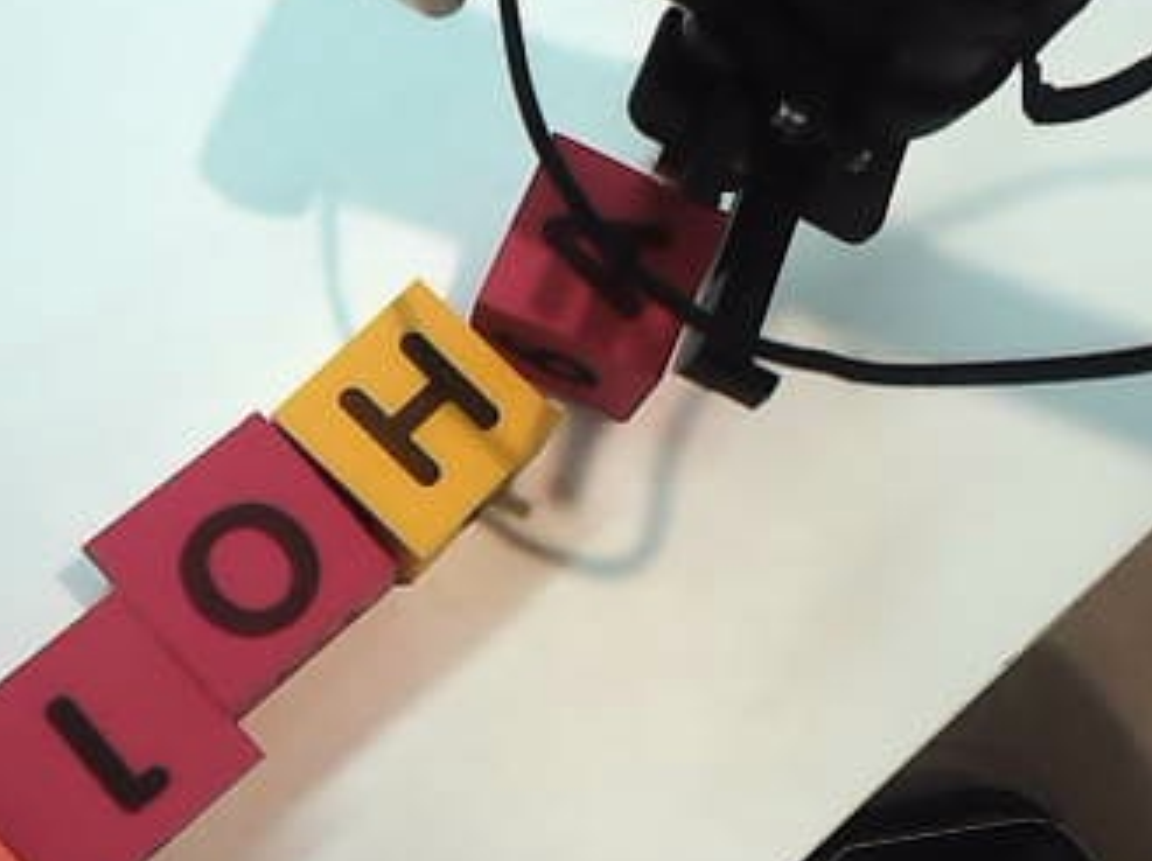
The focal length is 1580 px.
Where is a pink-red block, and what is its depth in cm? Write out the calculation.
Pixel: (92, 750)
Edge pixels: (19, 670), (169, 837)
Apparent span = √((169 - 19)² + (837 - 670)²) = 224 px
True span ≈ 5.0 cm
Depth = focal length × true span / apparent span = 1580 × 5.0 / 224 = 35.3 cm
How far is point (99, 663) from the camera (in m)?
0.360
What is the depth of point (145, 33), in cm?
44.8
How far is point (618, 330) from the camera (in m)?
0.400
